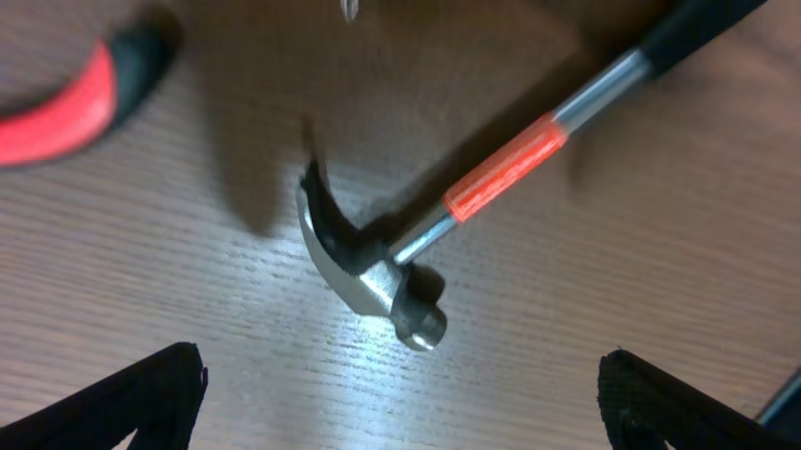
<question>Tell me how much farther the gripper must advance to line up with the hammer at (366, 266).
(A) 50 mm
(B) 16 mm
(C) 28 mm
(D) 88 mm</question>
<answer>(C)</answer>
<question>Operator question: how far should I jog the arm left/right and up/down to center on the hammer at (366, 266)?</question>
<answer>10 mm to the left, 11 mm up</answer>
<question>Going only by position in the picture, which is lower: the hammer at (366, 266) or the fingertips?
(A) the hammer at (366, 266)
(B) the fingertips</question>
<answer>(B)</answer>
